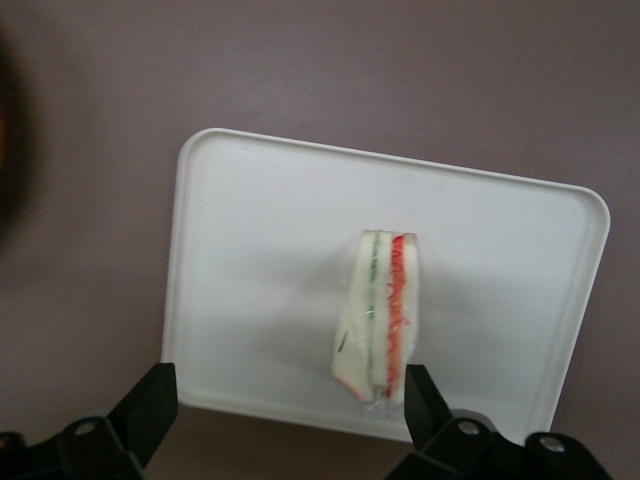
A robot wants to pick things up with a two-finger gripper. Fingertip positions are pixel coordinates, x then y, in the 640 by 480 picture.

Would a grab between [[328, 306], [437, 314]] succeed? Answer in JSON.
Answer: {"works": true}

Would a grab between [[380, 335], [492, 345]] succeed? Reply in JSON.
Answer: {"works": false, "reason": "finger_hits_object"}

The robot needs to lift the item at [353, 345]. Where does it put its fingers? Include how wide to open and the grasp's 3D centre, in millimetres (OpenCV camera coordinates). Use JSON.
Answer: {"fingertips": [[325, 319], [428, 354]], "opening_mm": 86, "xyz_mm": [42, 72, 304]}

